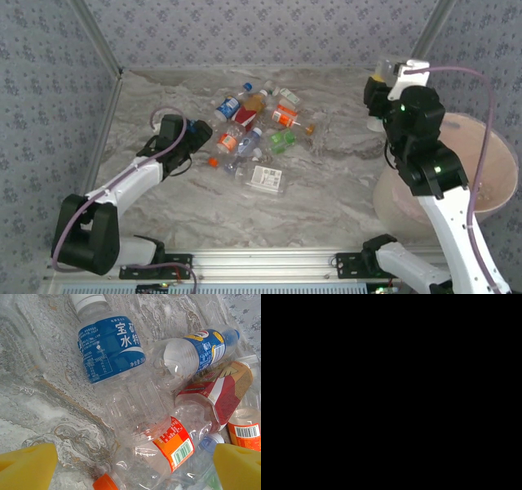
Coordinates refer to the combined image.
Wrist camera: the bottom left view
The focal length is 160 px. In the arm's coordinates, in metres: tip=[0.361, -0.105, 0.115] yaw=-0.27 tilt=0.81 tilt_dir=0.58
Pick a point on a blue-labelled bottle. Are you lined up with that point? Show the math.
Blue-labelled bottle: pixel (110, 347)
Going straight down, the gripper lands at: (82, 434)
Error right in the picture ≈ 0.001 m
Error up in the picture ≈ 0.077 m
Picture right, in the arm's axes = (cos(yaw), sin(yaw)) = (cos(-0.27), sin(-0.27)) = (0.964, -0.267)
Picture up, in the arm's axes = (-sin(yaw), cos(yaw)) = (0.267, 0.964)
Move = error right · picture right + error up · picture up = 0.001 · (0.964, -0.267) + 0.077 · (0.267, 0.964) = (0.022, 0.074) m
Target = tip + move = (0.361, -0.105) + (0.022, 0.074) = (0.383, -0.031) m
Length of the move = √(0.022² + 0.074²) = 0.077 m
Lined up (within 0.02 m)? 0.077 ≥ 0.02, so no
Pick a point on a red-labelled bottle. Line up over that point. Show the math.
Red-labelled bottle: pixel (216, 392)
Going straight down, the gripper lands at: (82, 434)
Error right in the picture ≈ 0.153 m
Error up in the picture ≈ 0.050 m
Picture right, in the arm's axes = (cos(yaw), sin(yaw)) = (cos(-0.27), sin(-0.27)) = (0.964, -0.267)
Picture up, in the arm's axes = (-sin(yaw), cos(yaw)) = (0.267, 0.964)
Move = error right · picture right + error up · picture up = 0.153 · (0.964, -0.267) + 0.050 · (0.267, 0.964) = (0.161, 0.007) m
Target = tip + move = (0.361, -0.105) + (0.161, 0.007) = (0.522, -0.098) m
Length of the move = √(0.161² + 0.007²) = 0.161 m
Lined up already (within 0.02 m)? 0.161 ≥ 0.02, so no
